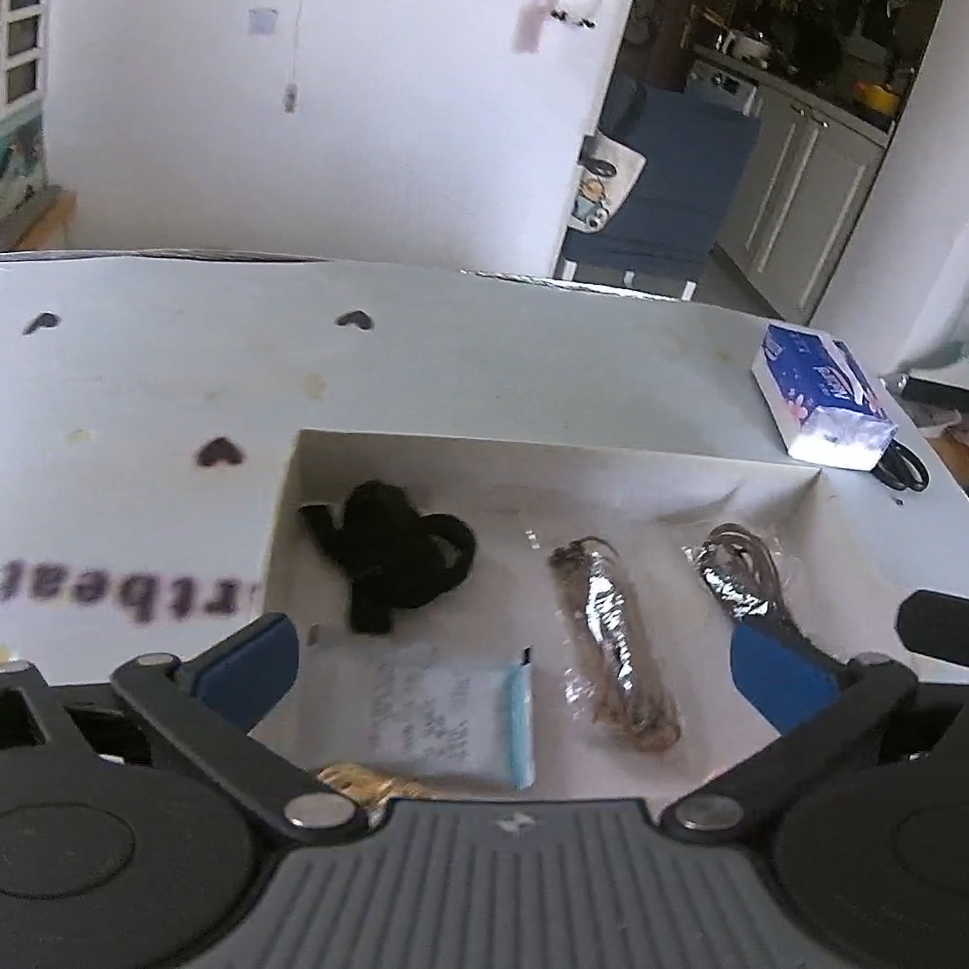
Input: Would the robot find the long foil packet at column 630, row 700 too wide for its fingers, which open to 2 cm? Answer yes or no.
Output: yes
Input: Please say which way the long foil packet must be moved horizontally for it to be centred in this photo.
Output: left
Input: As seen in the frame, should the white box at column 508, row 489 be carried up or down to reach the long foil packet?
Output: down
